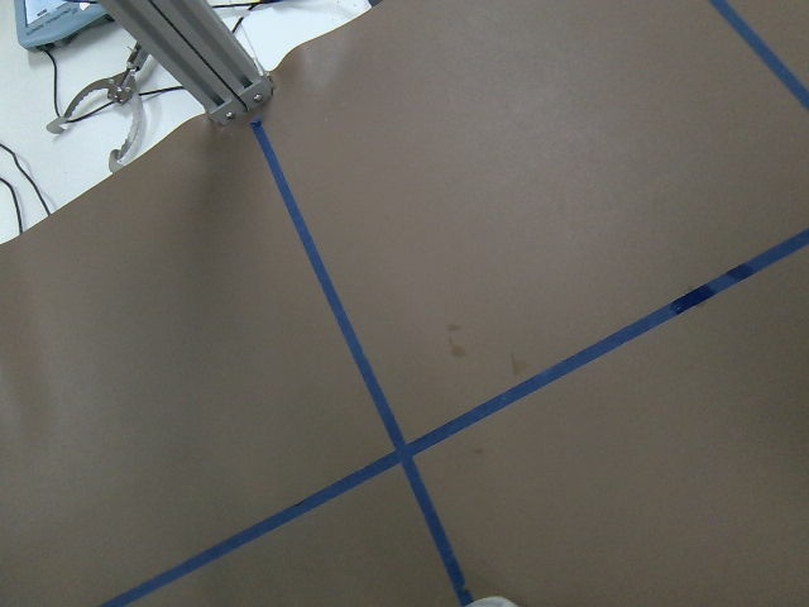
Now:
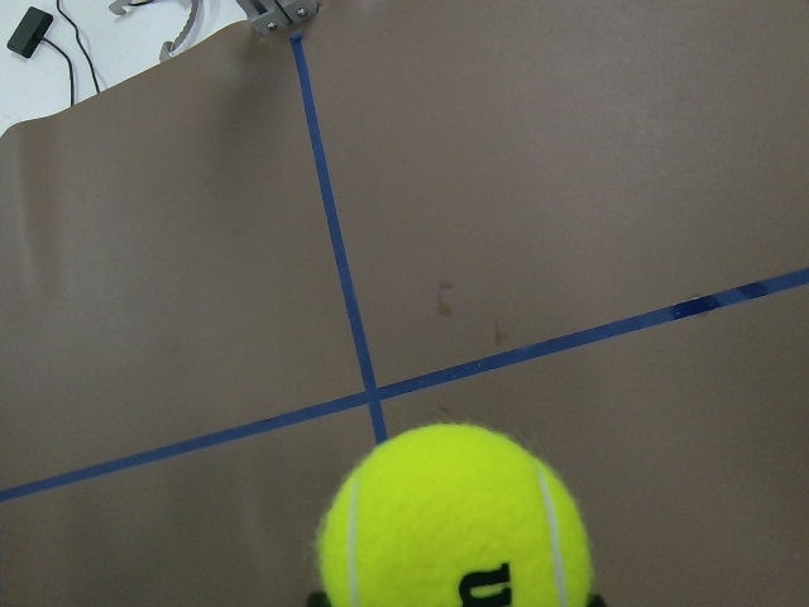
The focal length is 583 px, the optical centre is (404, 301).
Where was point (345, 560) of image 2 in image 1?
out of view
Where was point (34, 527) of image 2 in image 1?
out of view
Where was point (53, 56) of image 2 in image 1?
out of view
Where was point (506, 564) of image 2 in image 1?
out of view
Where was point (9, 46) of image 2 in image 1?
out of view
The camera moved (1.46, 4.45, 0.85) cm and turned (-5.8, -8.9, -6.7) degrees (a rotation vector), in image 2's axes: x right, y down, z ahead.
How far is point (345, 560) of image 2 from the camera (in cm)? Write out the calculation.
In image 1: out of view, so can't triangulate
Depth ≈ 13.0 cm
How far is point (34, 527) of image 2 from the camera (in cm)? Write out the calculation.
In image 1: out of view, so can't triangulate
Depth ≈ 53.6 cm
